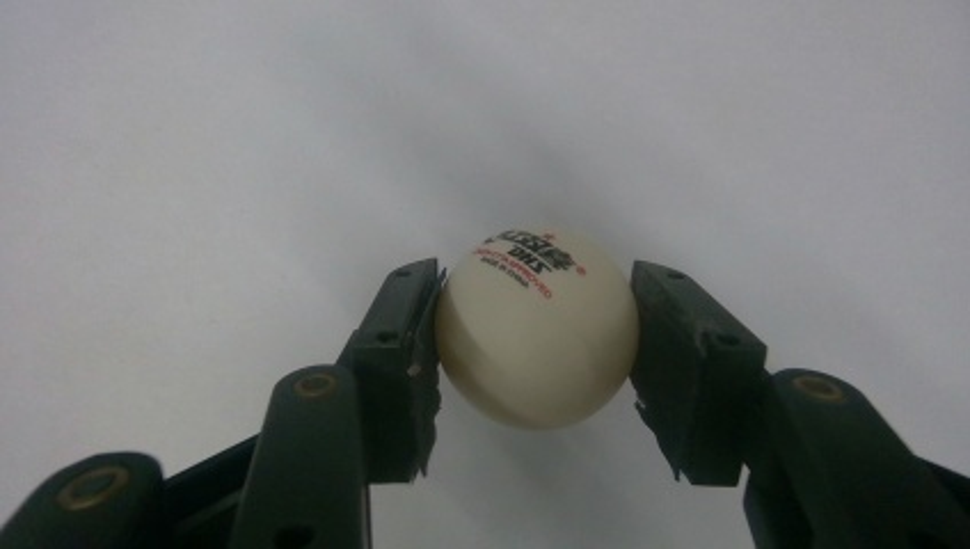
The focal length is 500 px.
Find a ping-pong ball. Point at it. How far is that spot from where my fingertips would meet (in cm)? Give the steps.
Where the fingertips would meet: pixel (523, 303), depth ≈ 11.2 cm
Ping-pong ball: pixel (536, 328), depth ≈ 7.3 cm
Forward = object depth − fingertip depth = 7.3 − 11.2 = -3.9 cm
Right of the fingertips ≈ -0.1 cm
Down from the fingertips ≈ 0.1 cm
Distance = √(forward² + right² + down²) = √((-3.9)² + (-0.1)² + 0.1²) = 3.9 cm
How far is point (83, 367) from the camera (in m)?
0.147
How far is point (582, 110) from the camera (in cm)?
17.7
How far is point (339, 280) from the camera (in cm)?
15.8
